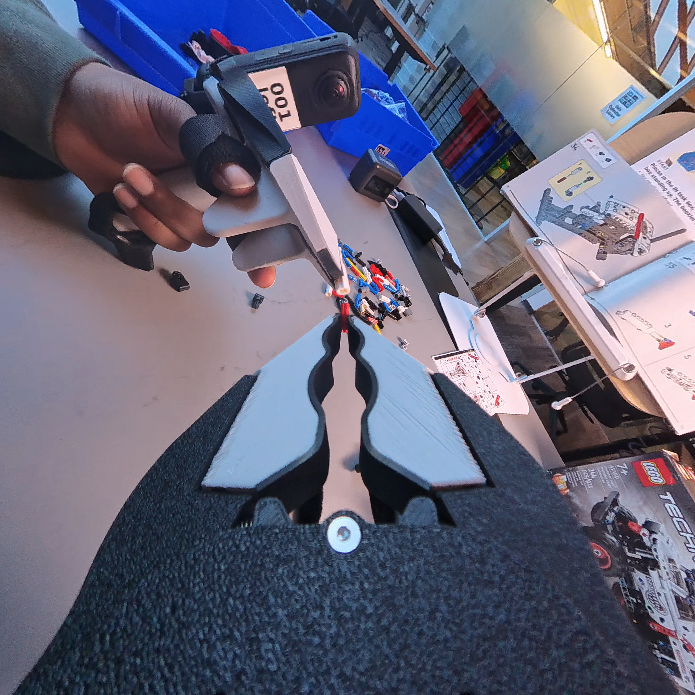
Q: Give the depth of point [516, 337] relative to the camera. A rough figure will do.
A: 284 cm
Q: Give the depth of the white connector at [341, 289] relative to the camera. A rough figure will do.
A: 15 cm
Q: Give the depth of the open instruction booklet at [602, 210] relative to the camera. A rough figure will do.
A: 38 cm
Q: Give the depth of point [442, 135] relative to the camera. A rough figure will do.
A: 460 cm
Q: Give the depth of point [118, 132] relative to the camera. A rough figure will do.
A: 16 cm
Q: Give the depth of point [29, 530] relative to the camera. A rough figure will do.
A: 13 cm
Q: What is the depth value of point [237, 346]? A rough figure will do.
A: 24 cm
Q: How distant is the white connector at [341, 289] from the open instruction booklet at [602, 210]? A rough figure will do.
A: 43 cm
